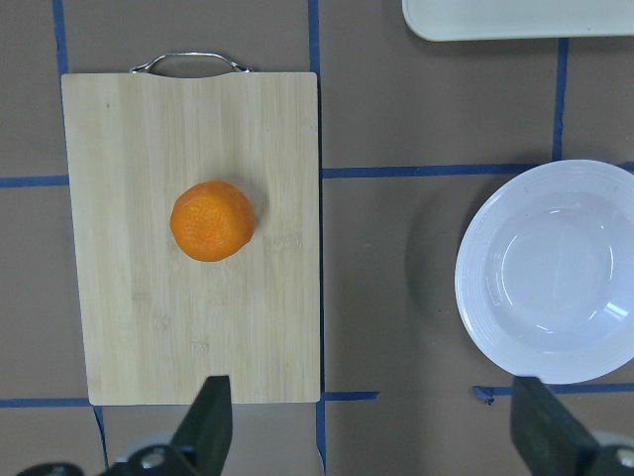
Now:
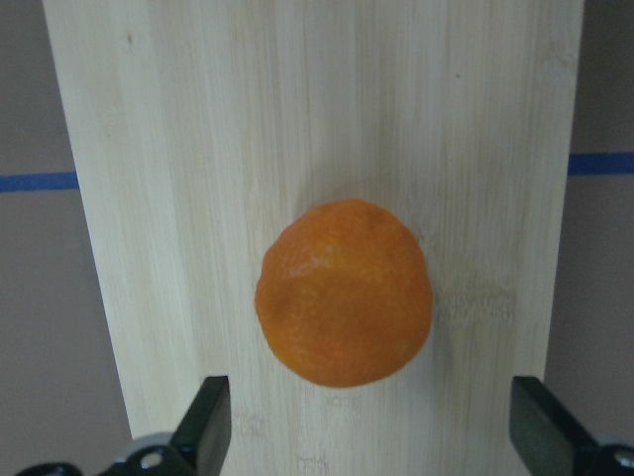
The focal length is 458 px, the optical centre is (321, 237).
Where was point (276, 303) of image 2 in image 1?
[181, 217]
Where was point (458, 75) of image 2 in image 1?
[266, 129]
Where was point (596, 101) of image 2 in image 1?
[326, 143]
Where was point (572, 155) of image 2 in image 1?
[319, 166]
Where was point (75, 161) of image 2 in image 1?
[69, 166]
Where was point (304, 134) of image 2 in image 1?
[197, 154]
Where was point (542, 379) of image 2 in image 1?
[318, 278]
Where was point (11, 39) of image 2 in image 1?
[39, 101]
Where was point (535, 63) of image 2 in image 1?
[298, 126]
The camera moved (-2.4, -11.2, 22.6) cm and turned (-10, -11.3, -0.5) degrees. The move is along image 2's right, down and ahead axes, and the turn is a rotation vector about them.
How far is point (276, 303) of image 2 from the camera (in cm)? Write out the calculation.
Same point in image 1: (181, 217)
Lens distortion: small
With the camera's turn undone = (181, 217) rotated by (10, 11.3, 0.5) degrees = (274, 137)
Parallax in y = 137 - 303 = -166 px
Pixels from centre = 137 - 237 = -100 px
Depth = (focal length · move down - pixels from centre · move ahead) / parallax = (458 · (-11.2) - (-100) · 22.6) / (-166) = (-5129.6 - (-2260)) / (-166) = -2869.6 / (-166) = 17.3 cm
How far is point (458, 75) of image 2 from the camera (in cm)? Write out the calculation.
Same point in image 1: (266, 129)
Lens distortion: small
With the camera's turn undone = (266, 129) rotated by (10, 11.3, 0.5) degrees = (358, 40)
Parallax in x = 358 - 458 = -100 px
Pixels from centre = 358 - 321 = 37 px
Depth = (focal length · move right - pixels from centre · move ahead) / parallax = (458 · (-2.4) - 37 · 22.6) / (-100) = (-1099.2 - 836.2) / (-100) = -1935.4 / (-100) = 19.4 cm
